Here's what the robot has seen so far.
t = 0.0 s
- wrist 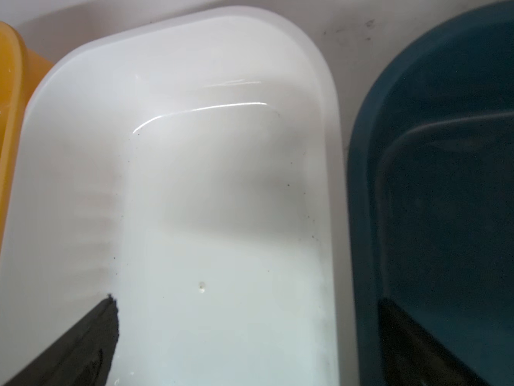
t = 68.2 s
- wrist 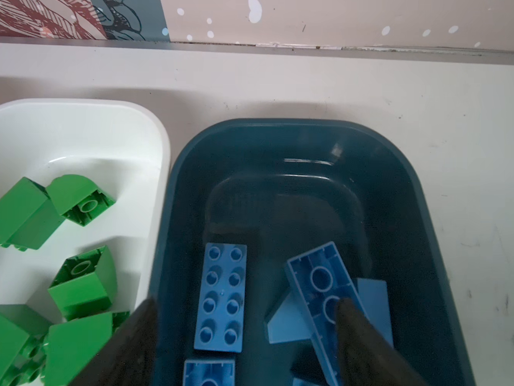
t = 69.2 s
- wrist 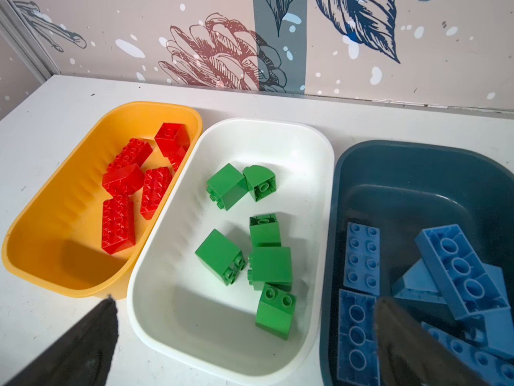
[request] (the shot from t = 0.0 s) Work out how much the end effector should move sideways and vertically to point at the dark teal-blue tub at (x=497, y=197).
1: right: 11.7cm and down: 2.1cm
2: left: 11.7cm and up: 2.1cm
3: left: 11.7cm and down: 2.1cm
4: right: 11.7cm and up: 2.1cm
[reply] 4
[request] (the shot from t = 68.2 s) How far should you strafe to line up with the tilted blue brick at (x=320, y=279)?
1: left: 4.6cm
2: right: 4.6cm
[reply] 2
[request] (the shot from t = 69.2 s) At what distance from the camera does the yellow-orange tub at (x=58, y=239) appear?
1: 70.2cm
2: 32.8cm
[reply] 2
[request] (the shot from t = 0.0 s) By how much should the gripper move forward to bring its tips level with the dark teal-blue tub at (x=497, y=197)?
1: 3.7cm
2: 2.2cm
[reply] 1
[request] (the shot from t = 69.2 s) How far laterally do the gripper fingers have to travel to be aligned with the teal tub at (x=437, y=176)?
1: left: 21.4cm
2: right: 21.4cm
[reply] 2
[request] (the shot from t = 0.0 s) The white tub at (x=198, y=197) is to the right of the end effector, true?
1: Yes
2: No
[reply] 2
